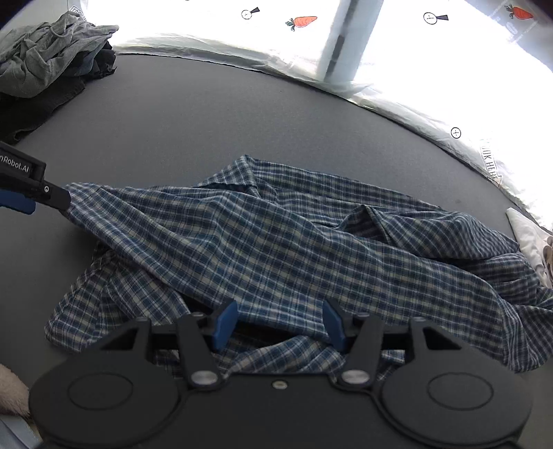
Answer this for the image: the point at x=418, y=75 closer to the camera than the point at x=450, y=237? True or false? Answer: False.
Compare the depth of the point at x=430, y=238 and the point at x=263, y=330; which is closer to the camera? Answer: The point at x=263, y=330.
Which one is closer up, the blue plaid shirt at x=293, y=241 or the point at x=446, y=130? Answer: The blue plaid shirt at x=293, y=241.
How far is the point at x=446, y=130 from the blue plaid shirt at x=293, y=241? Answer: 55.4 centimetres.
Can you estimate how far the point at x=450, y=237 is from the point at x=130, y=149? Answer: 41.8 centimetres.
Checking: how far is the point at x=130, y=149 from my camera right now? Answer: 30.2 centimetres.
